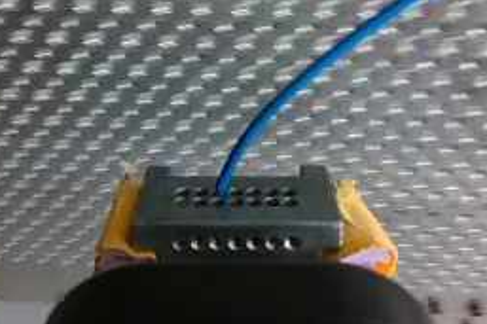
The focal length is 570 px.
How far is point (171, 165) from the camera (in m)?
0.36
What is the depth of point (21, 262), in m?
0.46
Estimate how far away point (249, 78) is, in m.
0.31
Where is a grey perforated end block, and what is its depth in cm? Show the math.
Position in the image: (275, 220)
Opposite edges: (135, 214), (337, 211)
Span in the image = √((337 - 135)² + (214 - 211)²) = 202 px
Physical span ≈ 4.0 cm
Distance from the camera = focal length · physical span / span in the image = 570 · 4.0 / 202 = 11.3 cm
